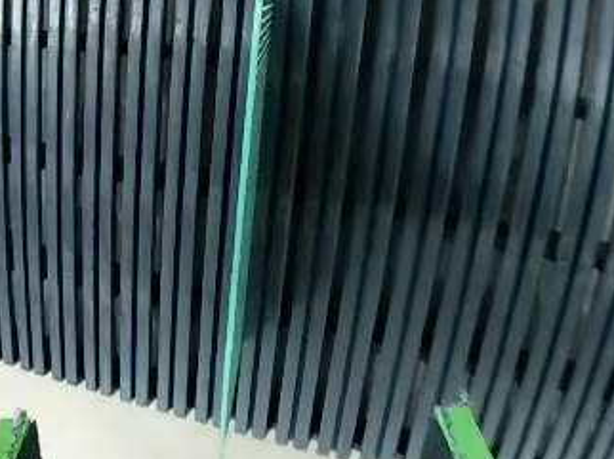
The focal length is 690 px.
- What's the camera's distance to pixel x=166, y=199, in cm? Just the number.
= 22.9
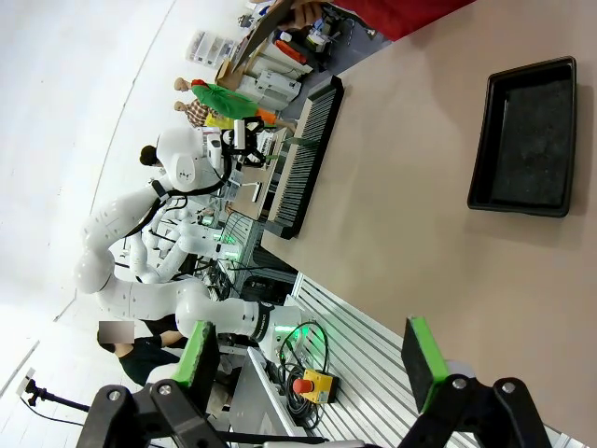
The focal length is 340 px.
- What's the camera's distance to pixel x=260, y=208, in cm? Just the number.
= 200.3
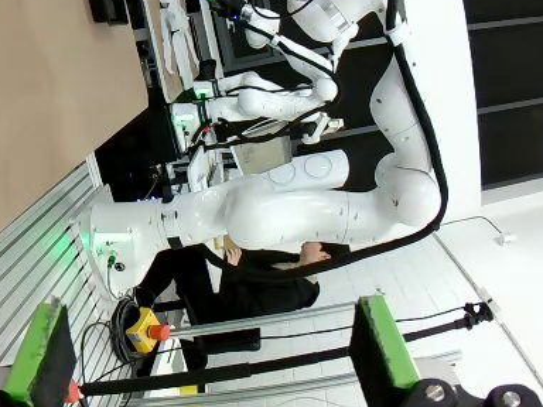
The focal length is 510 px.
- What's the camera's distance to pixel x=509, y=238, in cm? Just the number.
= 459.5
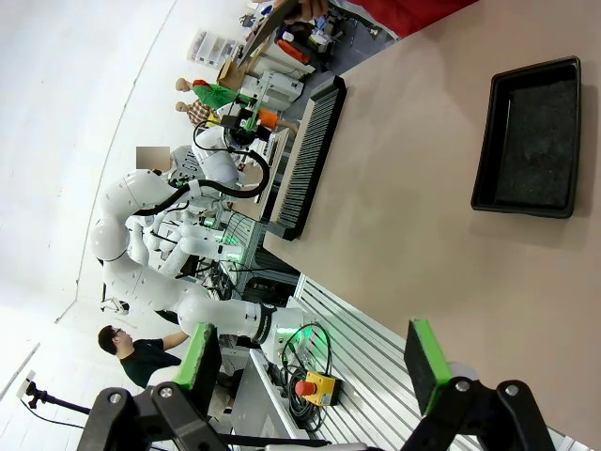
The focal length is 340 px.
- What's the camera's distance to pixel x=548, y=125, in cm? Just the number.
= 29.6
